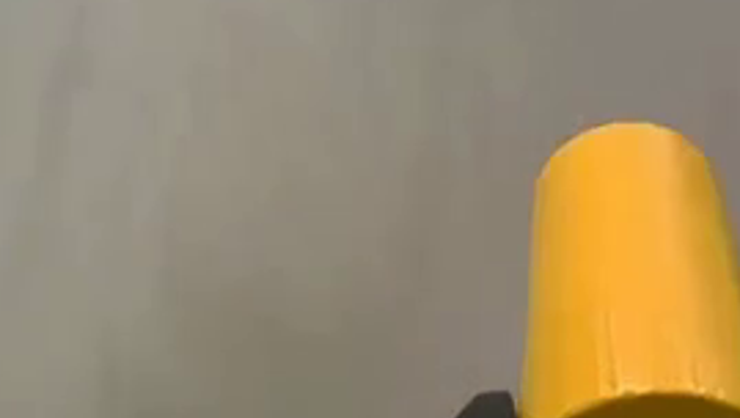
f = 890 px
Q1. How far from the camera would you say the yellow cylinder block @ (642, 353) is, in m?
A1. I'd say 0.088 m.

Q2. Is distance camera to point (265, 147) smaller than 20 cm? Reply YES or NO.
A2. NO.

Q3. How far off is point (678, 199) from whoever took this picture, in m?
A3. Somewhere near 0.114 m.

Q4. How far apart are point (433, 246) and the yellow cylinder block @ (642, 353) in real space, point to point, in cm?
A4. Somewhere around 20.0 cm.

